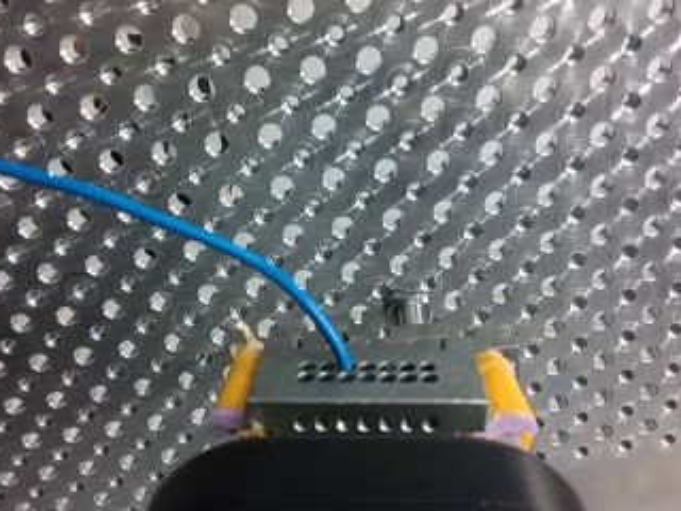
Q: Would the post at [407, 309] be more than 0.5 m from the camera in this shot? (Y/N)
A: N
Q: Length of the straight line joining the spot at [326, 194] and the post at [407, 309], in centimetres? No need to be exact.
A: 6 cm
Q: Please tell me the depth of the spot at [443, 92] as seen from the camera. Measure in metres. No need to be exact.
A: 0.23 m
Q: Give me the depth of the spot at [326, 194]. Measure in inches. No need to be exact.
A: 10 in
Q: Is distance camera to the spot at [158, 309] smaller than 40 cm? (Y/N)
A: Y
